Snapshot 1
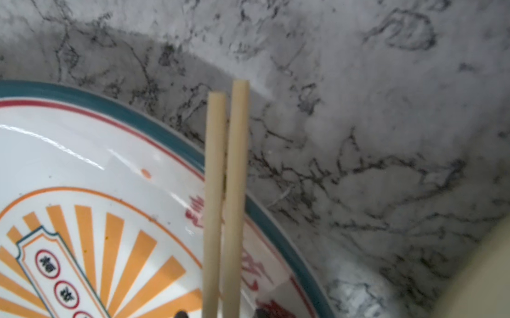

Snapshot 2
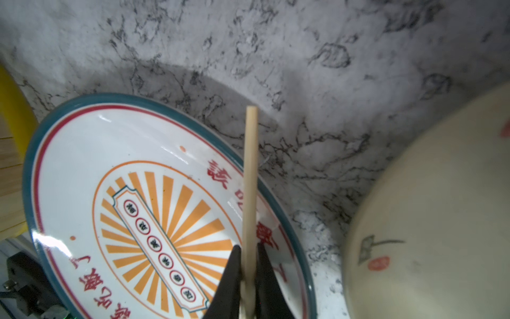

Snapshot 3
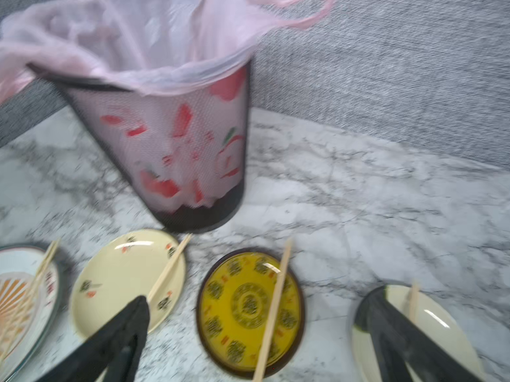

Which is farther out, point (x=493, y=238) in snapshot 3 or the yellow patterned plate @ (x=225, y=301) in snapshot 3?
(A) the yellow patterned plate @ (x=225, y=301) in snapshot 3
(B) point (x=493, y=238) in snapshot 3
B
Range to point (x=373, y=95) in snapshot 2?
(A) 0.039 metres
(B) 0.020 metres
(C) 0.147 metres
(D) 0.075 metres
D
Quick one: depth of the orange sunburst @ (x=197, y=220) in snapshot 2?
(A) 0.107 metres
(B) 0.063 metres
A
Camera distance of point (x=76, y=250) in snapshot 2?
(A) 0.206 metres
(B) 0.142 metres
B
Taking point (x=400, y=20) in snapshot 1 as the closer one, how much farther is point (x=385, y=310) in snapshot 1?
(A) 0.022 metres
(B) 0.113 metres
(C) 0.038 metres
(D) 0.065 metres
A
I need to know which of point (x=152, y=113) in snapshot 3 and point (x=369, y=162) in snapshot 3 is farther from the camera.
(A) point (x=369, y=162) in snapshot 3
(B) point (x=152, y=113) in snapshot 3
A
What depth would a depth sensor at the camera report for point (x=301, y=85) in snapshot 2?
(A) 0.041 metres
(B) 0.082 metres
B
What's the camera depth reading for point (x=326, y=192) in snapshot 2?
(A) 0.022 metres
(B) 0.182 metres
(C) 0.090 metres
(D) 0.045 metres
C
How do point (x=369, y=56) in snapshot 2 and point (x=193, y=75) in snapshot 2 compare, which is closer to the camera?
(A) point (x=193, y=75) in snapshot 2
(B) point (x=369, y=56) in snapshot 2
B
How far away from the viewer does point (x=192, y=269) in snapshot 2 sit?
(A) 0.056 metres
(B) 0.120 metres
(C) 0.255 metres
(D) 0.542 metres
B
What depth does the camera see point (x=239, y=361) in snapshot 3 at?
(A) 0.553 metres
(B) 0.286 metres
B
